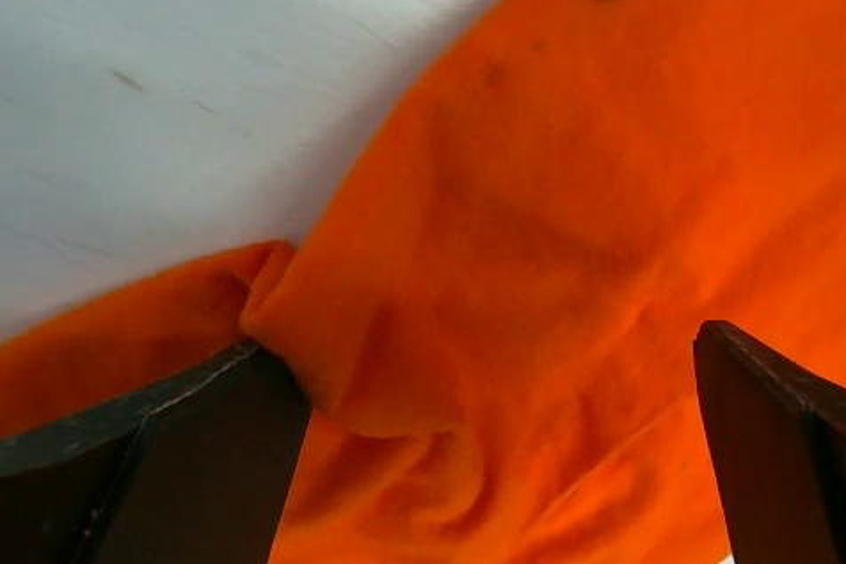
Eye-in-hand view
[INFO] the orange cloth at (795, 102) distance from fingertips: 88mm
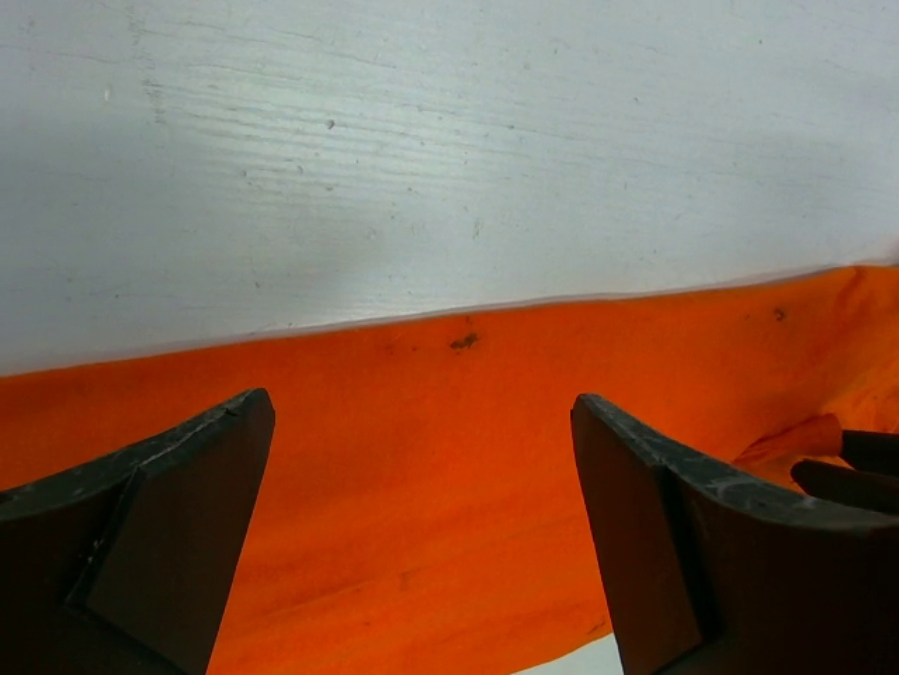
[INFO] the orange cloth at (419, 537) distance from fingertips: 122mm
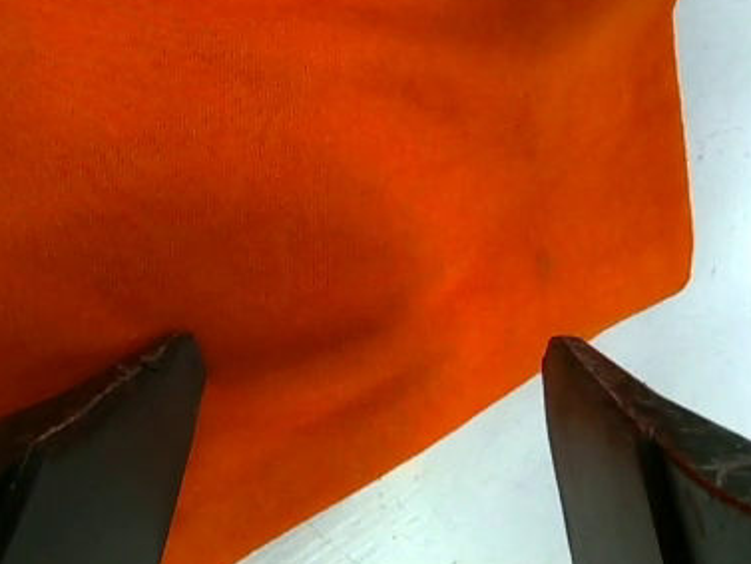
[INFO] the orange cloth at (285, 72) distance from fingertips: 55mm
